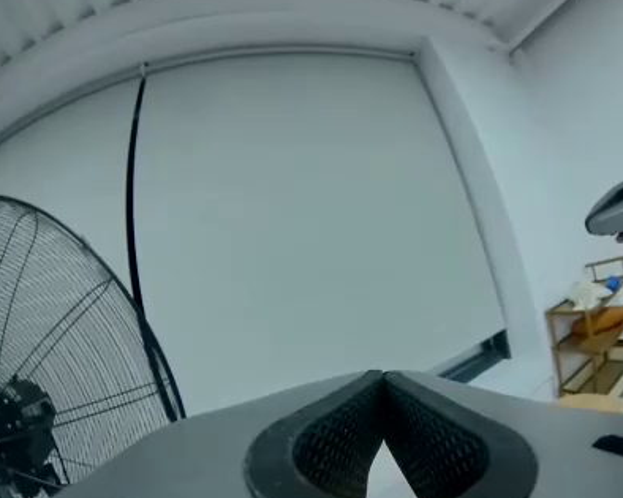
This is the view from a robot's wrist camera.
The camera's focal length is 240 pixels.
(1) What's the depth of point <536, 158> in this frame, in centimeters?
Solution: 106.6 cm
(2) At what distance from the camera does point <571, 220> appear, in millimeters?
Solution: 1013 mm
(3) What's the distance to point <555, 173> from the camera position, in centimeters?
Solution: 107.5 cm
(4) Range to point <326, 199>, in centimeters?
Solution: 107.0 cm
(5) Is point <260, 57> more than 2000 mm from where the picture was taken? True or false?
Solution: false
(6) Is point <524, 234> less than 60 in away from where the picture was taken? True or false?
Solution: true
